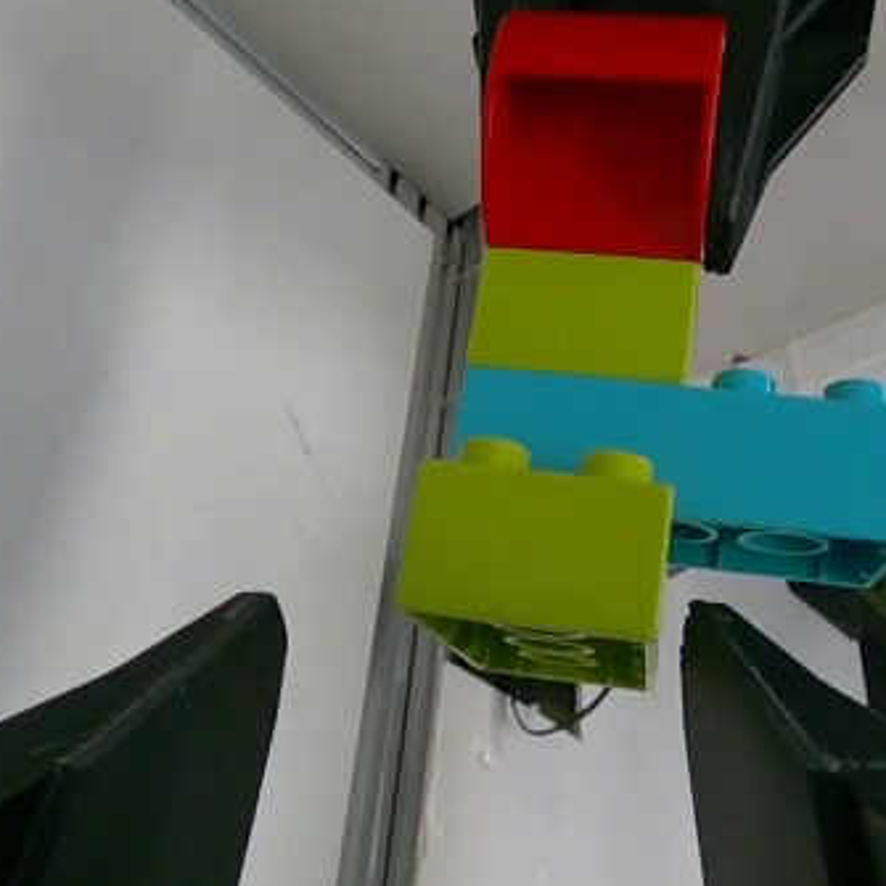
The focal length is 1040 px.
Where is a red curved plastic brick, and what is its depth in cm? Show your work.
Pixel: (601, 101)
Edge pixels: (591, 253), (608, 16)
Span in the image = √((608 - 591)² + (253 - 16)²) = 238 px
Actual span ≈ 3.3 cm
Depth = focal length · actual span / span in the image = 1040 · 3.3 / 238 = 14.4 cm
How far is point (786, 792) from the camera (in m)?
0.086
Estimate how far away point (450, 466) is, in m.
0.129
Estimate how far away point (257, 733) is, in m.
0.137
